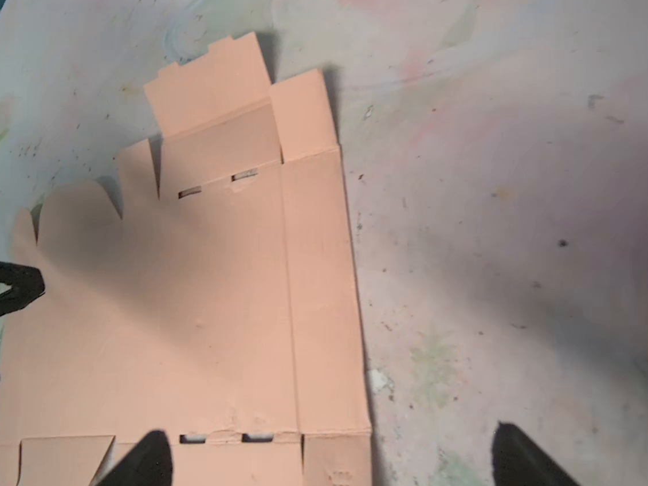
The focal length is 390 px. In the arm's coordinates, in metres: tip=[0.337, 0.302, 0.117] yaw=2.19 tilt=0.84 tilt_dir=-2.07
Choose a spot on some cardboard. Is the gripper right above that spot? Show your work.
Cardboard: pixel (192, 330)
Where the gripper would land: (416, 395)
Offset right in the image ≈ -0.140 m
Offset up in the image ≈ 0.028 m
Image right, in the arm's axes = (cos(yaw), sin(yaw)) = (cos(2.19), sin(2.19)) = (-0.580, 0.814)
Image up, in the arm's axes = (-sin(yaw), cos(yaw)) = (-0.814, -0.580)
Move = offset right * image right + offset up * image up = -0.140 * (-0.580, 0.814) + 0.028 * (-0.814, -0.580) = (0.058, -0.130) m
Target = tip + move = (0.337, 0.302) + (0.058, -0.130) = (0.395, 0.172) m
Length of the move = sqrt(0.058^2 + (-0.130)^2) = 0.142 m
Lined up (within 0.02 m)? 0.142 >= 0.02, so no
